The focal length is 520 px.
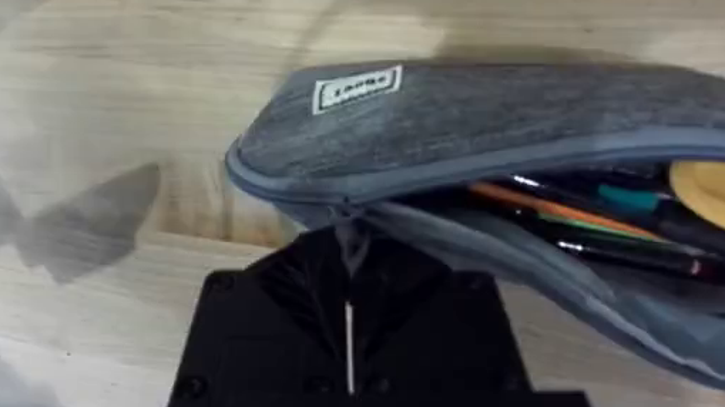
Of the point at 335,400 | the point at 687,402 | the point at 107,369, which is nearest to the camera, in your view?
the point at 335,400

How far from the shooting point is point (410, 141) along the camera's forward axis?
17.1cm

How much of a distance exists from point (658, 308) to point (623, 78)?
0.094 meters

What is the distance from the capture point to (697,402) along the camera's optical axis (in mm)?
265

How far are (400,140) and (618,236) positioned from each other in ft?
0.363

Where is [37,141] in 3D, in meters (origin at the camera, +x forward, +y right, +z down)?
(0.287, -0.183, -0.035)

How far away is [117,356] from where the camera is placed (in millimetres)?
315

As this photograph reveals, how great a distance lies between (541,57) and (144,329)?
0.263 m

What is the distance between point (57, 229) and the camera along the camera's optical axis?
0.299m

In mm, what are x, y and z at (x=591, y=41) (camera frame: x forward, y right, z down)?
(231, 100, -71)

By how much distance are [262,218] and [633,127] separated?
18.6cm

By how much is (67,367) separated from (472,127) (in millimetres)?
303

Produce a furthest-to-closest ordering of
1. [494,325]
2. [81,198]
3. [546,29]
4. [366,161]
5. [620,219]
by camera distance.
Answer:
[81,198] > [546,29] > [620,219] > [366,161] > [494,325]

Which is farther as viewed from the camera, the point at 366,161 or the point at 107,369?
the point at 107,369

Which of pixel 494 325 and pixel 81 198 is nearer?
pixel 494 325

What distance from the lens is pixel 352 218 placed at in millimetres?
196

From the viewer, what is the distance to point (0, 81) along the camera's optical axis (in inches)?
11.08

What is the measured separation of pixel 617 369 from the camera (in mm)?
267

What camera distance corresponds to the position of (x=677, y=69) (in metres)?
0.221

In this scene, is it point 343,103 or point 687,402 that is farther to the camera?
point 687,402

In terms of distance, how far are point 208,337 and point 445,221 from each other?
0.381 ft

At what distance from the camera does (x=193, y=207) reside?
0.282m

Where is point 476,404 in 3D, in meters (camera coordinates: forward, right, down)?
(0.097, 0.021, 0.037)
